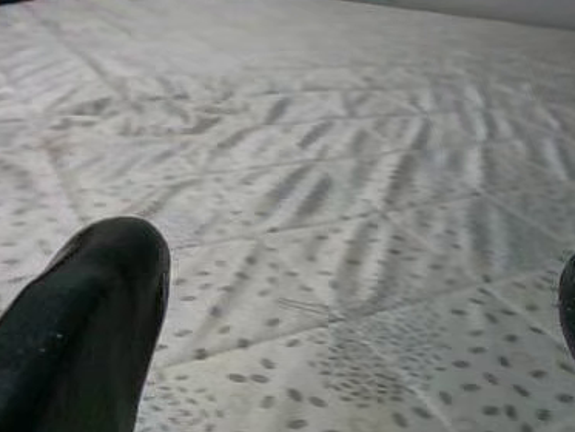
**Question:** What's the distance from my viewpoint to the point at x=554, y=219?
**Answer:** 47cm

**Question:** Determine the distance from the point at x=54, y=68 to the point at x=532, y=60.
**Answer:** 70cm

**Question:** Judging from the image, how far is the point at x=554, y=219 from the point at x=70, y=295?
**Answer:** 45cm

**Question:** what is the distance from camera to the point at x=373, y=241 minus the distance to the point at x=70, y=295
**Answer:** 34cm

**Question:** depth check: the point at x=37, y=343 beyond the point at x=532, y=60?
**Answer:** No

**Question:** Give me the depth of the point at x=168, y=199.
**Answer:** 45cm

